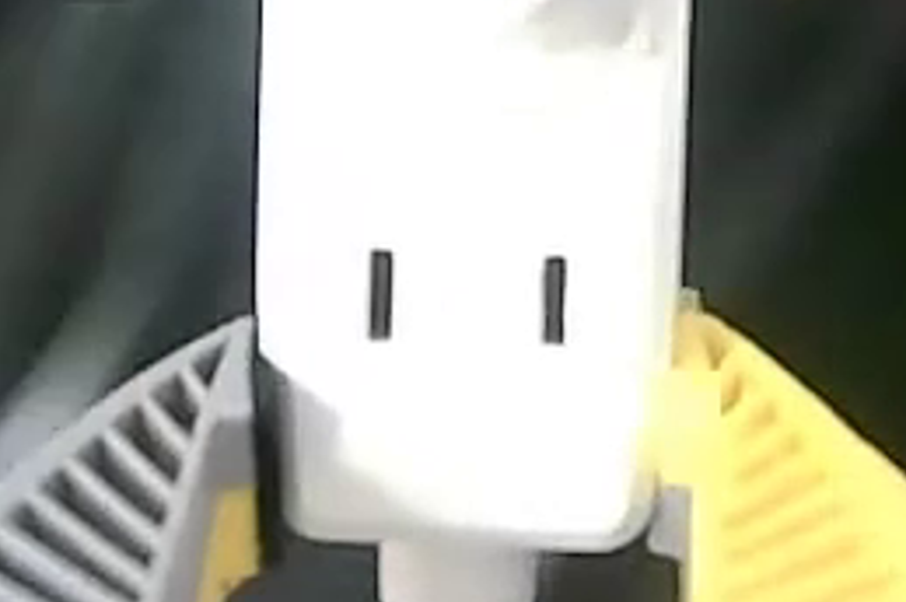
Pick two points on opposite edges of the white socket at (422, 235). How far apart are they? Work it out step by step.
Real span ≈ 3.2 cm
Opposite edges: (256, 230), (679, 244)
Span in pixels = sqrt((679 - 256)^2 + (244 - 230)^2) = 423 px
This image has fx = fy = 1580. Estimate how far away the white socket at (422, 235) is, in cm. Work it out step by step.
Distance = focal length * real span / span in pixels = 1580 * 3.2 / 423 = 12.0 cm
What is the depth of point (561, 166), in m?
0.12
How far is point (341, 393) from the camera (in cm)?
12.1
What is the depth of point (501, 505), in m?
0.12
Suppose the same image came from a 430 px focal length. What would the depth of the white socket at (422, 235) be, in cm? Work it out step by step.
Distance = focal length * real span / span in pixels = 430 * 3.2 / 423 = 3.3 cm
